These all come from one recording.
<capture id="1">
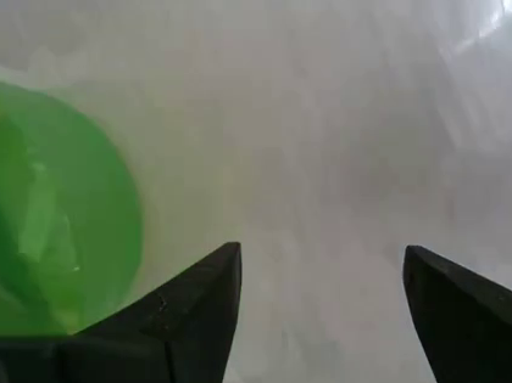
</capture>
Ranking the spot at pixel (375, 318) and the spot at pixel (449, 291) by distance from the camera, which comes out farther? The spot at pixel (375, 318).
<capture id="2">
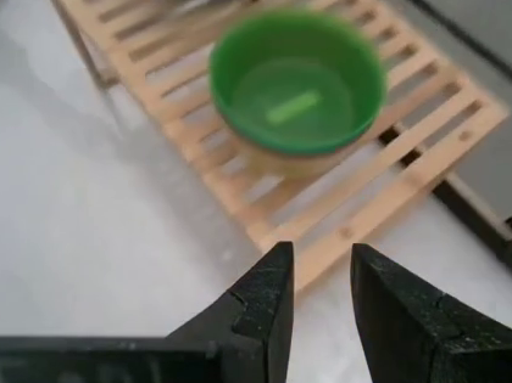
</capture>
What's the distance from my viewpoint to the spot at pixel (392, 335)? 0.072 meters.
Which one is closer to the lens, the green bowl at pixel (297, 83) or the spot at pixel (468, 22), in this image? The green bowl at pixel (297, 83).
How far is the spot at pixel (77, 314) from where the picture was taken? 0.435 meters.
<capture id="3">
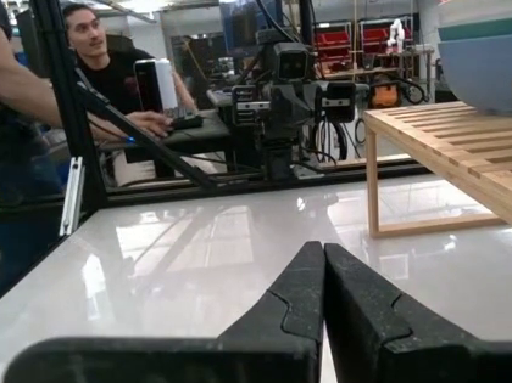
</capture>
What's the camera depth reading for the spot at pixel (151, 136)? 0.781 meters.
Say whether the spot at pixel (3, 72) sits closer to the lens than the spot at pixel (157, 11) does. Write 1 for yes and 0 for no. 1
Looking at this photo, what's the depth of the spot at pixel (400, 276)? 0.449 meters.
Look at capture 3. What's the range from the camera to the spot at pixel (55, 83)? 0.723 meters.
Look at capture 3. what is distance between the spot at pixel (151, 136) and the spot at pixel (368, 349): 0.763 meters.
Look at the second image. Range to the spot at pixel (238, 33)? 0.281 meters.
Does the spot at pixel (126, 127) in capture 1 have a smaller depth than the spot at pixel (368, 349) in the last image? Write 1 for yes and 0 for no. 0
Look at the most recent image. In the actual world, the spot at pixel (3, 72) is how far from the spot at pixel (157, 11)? 3.666 meters.
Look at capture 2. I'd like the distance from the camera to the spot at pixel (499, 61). 1.650 meters.
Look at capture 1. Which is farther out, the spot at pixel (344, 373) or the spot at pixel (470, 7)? The spot at pixel (344, 373).
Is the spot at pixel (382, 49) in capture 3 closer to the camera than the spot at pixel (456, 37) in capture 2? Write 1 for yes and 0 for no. 0
